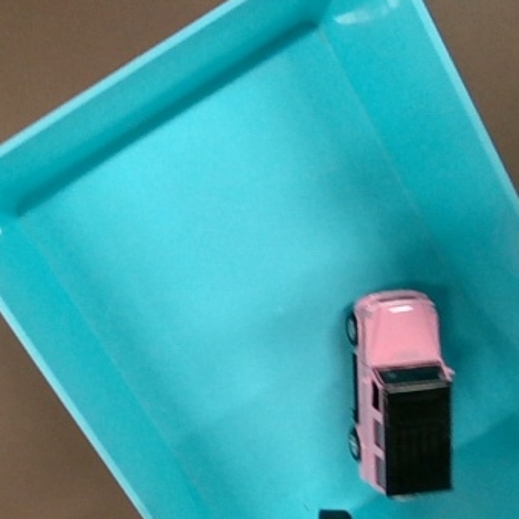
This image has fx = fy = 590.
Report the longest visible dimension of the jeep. about 12.1 cm
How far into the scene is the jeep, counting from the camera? about 32.5 cm
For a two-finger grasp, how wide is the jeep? about 5.5 cm
